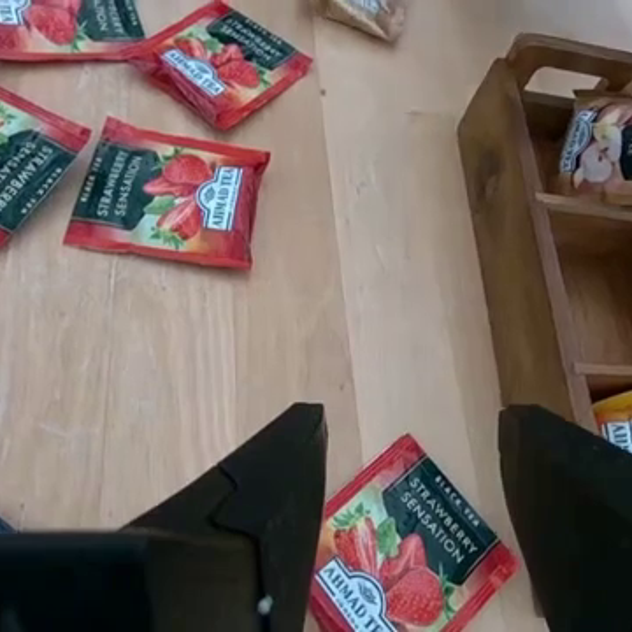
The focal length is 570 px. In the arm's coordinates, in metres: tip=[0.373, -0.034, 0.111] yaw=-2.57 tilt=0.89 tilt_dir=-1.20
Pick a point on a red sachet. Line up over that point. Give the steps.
Red sachet: at (408, 553)
Going straight down, the gripper lands at: (314, 516)
Error right in the picture ≈ 0.033 m
Error up in the picture ≈ -0.013 m
Picture right, in the arm's axes = (cos(yaw), sin(yaw)) = (cos(-2.57), sin(-2.57)) = (-0.841, -0.541)
Picture up, in the arm's axes = (-sin(yaw), cos(yaw)) = (0.541, -0.841)
Move = error right * picture right + error up * picture up = 0.033 * (-0.841, -0.541) + (-0.013) * (0.541, -0.841) = (-0.035, -0.007) m
Target = tip + move = (0.373, -0.034) + (-0.035, -0.007) = (0.338, -0.041) m
Length of the move = sqrt((-0.035)^2 + (-0.007)^2) = 0.036 m
Lined up to begin with (within 0.02 m)? 0.036 >= 0.02, so no
